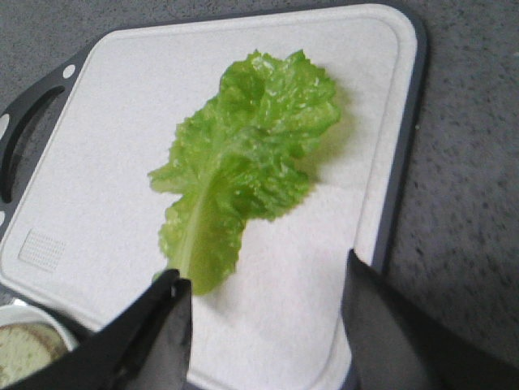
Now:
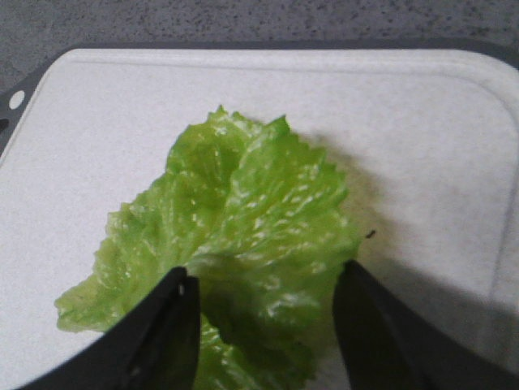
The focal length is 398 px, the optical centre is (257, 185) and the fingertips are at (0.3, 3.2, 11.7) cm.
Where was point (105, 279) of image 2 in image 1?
[176, 163]
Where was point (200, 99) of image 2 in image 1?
[217, 50]
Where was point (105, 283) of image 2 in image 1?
[176, 166]
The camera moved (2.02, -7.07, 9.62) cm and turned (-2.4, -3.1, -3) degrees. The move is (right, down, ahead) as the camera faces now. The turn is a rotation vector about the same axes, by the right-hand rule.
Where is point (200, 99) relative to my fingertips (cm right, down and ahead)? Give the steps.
Same point in image 1: (217, 50)
Lens distortion: small
Without the rotation = (217, 50) rotated by (2.4, 3.1, 3) degrees = (246, 30)
Parallax in y = 30 - 99 = -69 px
Pixels from centre = 30 - 185 = -155 px
Depth = (focal length * move down - pixels from centre * move ahead) / parallax = (398 * (-7.07) - (-155) * 9.62) / (-69) = (-2813.86 - (-1491.1)) / (-69) = -1322.76 / (-69) = 19.2 cm
Right of the camera = (x - centre x) * depth / focal length = (200 - 257) * 19.2 / 398 = -2.7 cm
Down from the camera = (y - centre y) * depth / focal length = (99 - 185) * 19.2 / 398 = -4.1 cm
Offset = (right, down, depth) - fingertips = (-2.7, -4.1, 19.2) - (0.3, 3.2, 11.7) = (-3.0, -7.3, 7.5) cm
Would the fingertips close on that exact spot? no
